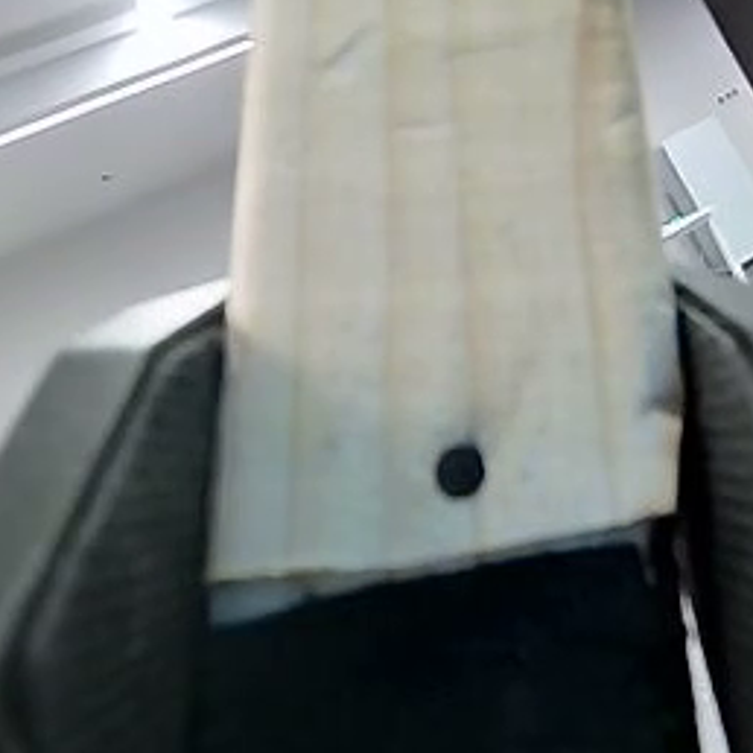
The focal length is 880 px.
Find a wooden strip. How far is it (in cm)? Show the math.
Location: (448, 272)
Edge pixels: (258, 48), (628, 48)
Size in pixels = 628 - 258 = 370 px
Actual size ~ 3.6 cm
Distance = focal length * actual size / size in pixels = 880 * 3.6 / 370 = 8.6 cm
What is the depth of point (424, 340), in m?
0.078
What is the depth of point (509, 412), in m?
0.075
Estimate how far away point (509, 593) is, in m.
0.072
